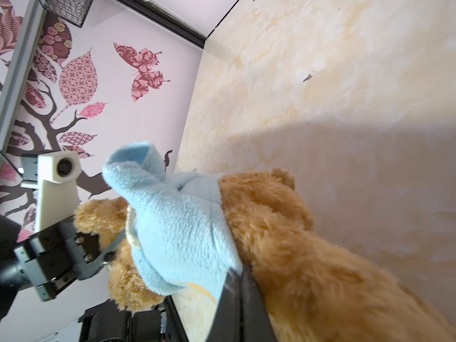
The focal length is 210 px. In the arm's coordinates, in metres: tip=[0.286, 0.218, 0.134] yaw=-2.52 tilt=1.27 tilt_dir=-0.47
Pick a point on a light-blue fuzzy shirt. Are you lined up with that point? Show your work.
Light-blue fuzzy shirt: pixel (187, 251)
Where the gripper would land if lowered vertically: (237, 276)
Gap right in the picture: about -0.009 m
Gap up in the picture: about 0.009 m
Picture right, in the arm's axes = (cos(yaw), sin(yaw)) = (cos(-2.52), sin(-2.52)) = (-0.813, -0.582)
Picture up, in the arm's axes = (-sin(yaw), cos(yaw)) = (0.582, -0.813)
Move = gap right * picture right + gap up * picture up = -0.009 * (-0.813, -0.582) + 0.009 * (0.582, -0.813) = (0.013, -0.002) m
New position = tip + move = (0.286, 0.218) + (0.013, -0.002) = (0.299, 0.216) m
Distance to move = sqrt(0.013^2 + (-0.002)^2) = 0.013 m
Lined up (within 0.02 m)? 0.013 < 0.02, so yes
